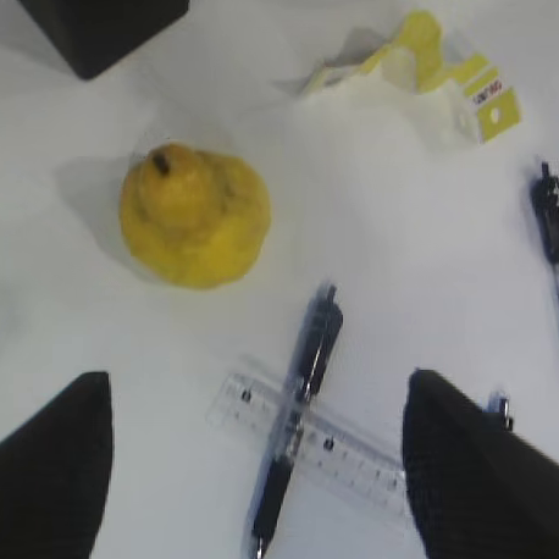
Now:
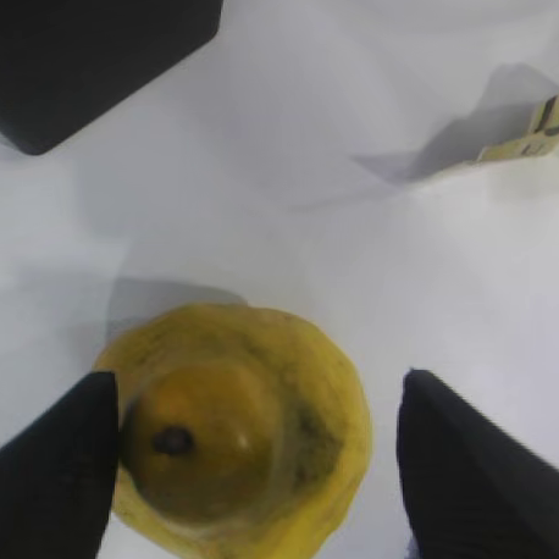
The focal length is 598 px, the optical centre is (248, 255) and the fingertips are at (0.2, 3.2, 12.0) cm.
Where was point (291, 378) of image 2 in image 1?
[221, 171]
